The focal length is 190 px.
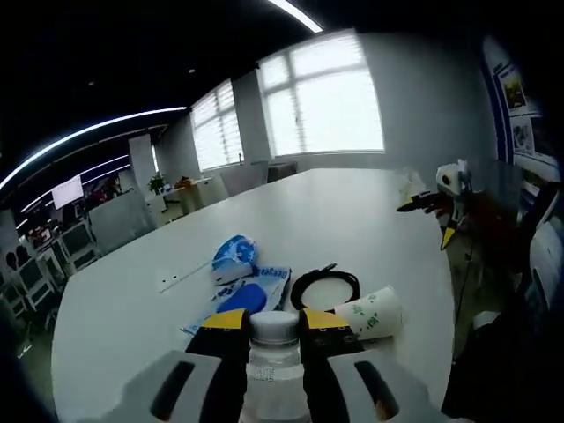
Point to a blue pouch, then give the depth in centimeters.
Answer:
[233,256], 40.1 centimeters

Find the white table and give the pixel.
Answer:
[352, 211]

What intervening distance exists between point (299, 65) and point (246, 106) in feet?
3.96

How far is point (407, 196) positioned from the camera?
2.160ft

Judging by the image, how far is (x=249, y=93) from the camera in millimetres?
2616

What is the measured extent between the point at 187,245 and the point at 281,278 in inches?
16.78

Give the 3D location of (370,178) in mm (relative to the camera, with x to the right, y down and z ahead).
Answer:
(652, -322, 1177)

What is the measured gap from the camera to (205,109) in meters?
3.46

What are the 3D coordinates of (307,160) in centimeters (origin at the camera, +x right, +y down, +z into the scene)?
(41.7, -91.6, 257.8)

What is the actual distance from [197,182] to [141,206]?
83.70 inches

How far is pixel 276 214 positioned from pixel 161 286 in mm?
509

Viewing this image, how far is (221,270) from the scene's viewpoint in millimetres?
375

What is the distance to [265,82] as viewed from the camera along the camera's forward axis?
7.850 ft

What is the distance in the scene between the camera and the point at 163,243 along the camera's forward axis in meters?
0.67

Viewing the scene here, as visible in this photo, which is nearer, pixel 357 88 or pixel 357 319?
pixel 357 319

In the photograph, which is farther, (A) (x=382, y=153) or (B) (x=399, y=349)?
(A) (x=382, y=153)

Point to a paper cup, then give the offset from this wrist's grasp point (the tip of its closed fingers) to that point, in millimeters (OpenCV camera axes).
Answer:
(371,313), offset (117, 60, 66)

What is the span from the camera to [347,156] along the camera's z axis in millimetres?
2165

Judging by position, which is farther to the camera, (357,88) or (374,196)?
(357,88)

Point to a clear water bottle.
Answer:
(274, 366)

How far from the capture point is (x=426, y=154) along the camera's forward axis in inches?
58.53

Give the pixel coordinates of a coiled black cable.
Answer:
(324, 286)

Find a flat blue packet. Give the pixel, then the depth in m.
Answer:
(254,293), 0.325 m
